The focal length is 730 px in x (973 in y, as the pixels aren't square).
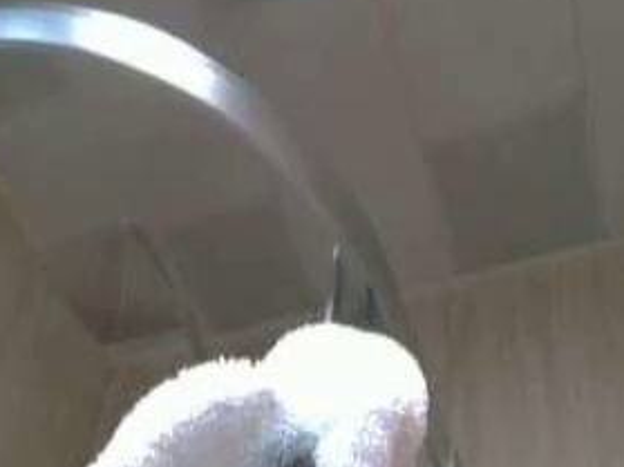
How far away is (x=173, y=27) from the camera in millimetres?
1253

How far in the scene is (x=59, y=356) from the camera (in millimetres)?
1611

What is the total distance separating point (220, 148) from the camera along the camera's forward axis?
139.4cm

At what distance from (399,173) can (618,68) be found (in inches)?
15.67

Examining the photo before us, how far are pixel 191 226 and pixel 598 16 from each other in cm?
83.6

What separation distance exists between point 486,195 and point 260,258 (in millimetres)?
481

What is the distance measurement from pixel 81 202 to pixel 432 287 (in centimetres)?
75.0

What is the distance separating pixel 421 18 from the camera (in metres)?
1.208

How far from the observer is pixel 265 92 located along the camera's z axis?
130.1 centimetres

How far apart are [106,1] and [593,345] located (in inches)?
38.27

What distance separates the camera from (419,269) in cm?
149.6

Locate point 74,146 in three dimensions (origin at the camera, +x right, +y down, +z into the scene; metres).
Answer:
(-0.474, -0.130, 1.449)

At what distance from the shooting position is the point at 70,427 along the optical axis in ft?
5.285

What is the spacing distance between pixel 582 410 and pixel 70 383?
1.080 metres

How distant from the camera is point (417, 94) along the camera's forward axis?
1284 mm

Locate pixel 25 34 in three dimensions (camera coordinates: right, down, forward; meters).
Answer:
(-0.340, -0.177, 0.863)

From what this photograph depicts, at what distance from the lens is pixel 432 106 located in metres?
1.292

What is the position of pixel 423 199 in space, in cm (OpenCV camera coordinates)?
(21.3, -4.7, 140.2)
